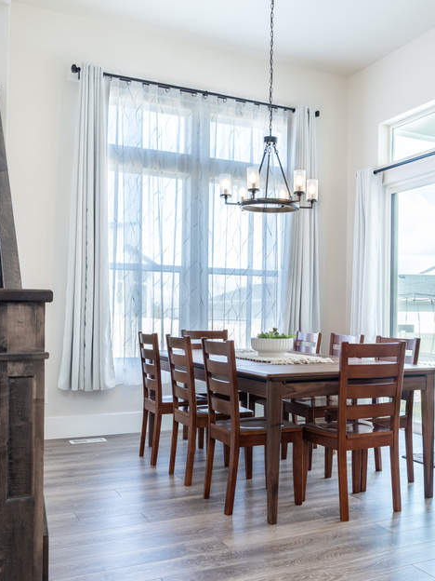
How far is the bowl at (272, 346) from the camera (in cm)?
475.8
